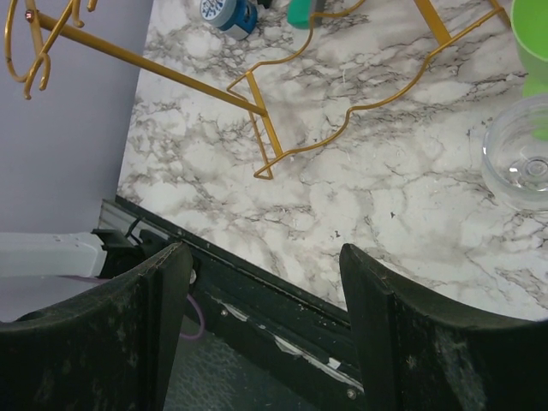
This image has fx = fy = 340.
(1) Which is farther from the spot the photo was taken from, the surface at (104, 32) or the surface at (293, 346)?
Solution: It's the surface at (104, 32).
(2) which is deeper the surface at (343, 195) or the surface at (110, 324)
Solution: I think the surface at (343, 195).
(3) What's the range from the camera to the surface at (461, 125) (inches)? Round it.
Solution: Roughly 15 inches from the viewpoint.
(4) Find the distance between the surface at (252, 214) and the camera. Answer in inches. Round it.
Solution: The depth is 22 inches.
